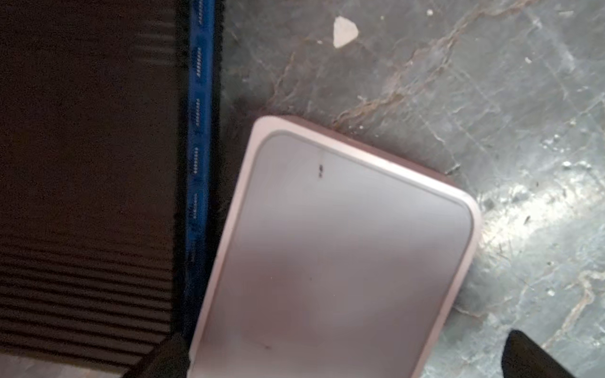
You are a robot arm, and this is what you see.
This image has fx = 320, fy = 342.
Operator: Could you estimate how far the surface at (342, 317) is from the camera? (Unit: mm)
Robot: around 98 millimeters
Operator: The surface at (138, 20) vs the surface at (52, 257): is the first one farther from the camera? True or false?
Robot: false
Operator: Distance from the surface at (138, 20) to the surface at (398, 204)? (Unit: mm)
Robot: around 83 millimeters
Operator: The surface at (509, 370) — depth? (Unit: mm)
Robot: around 87 millimeters
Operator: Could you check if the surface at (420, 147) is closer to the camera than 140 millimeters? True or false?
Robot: true
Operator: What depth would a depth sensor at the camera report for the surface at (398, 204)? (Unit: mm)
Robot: around 87 millimeters
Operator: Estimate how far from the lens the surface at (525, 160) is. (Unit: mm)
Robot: around 97 millimeters
